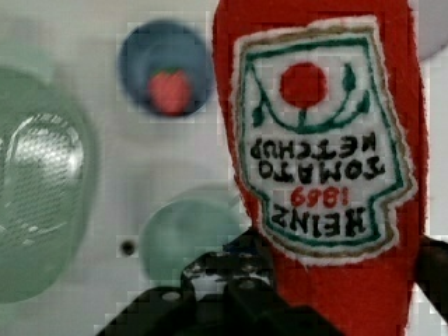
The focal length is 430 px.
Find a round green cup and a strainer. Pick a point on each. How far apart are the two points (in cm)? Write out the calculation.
Round green cup: at (189, 237), depth: about 47.8 cm
Strainer: at (17, 182), depth: about 48.2 cm
Gap in the image plane: about 20.1 cm
Depth gap = 48.2 - 47.8 = 0.4 cm
Total distance = sqrt(gap in the image plane^2 + depth gap^2) = sqrt(20.1^2 + 0.4^2) = 20.1 cm
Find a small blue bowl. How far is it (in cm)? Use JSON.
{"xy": [165, 66], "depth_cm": 48.7}
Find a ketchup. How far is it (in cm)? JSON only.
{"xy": [326, 140], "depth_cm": 13.5}
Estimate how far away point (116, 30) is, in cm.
49.6
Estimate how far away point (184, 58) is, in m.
0.49
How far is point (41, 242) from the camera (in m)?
0.47
